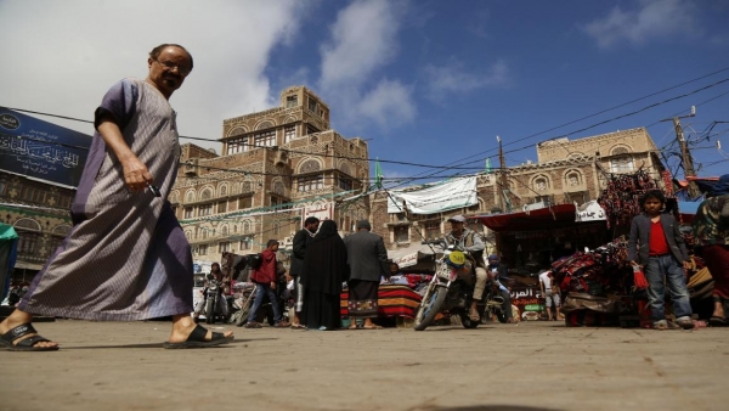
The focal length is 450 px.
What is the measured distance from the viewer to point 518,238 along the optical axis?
1243 cm

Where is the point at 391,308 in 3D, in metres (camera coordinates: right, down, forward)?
(0.42, 1.59, 7.05)

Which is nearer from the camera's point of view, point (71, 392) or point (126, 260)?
point (71, 392)

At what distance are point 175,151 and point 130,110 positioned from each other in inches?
13.2

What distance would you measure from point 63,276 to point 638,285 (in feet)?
17.0

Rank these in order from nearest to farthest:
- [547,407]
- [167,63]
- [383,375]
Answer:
[547,407]
[383,375]
[167,63]

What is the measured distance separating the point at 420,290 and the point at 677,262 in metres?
4.16

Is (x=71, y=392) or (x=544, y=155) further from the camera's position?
(x=544, y=155)

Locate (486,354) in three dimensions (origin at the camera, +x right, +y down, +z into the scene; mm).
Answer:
(568, 693, 2111)

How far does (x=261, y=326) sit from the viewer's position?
25.8 ft

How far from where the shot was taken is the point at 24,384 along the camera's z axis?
1256mm

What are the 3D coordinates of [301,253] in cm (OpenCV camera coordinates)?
(-96, 73, 693)

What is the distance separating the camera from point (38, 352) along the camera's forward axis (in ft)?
7.52

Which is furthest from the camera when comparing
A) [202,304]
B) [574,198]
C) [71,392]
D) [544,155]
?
[544,155]

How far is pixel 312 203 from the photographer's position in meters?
25.8

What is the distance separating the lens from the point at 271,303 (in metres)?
8.13

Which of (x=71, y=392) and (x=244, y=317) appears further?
(x=244, y=317)

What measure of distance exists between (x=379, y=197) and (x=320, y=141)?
1269 centimetres

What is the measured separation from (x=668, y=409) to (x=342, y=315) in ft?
23.0

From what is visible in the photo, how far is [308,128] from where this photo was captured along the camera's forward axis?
160 feet

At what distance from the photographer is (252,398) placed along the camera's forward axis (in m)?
1.08

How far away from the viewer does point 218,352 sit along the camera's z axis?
234 cm

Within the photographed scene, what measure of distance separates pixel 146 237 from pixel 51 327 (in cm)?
506
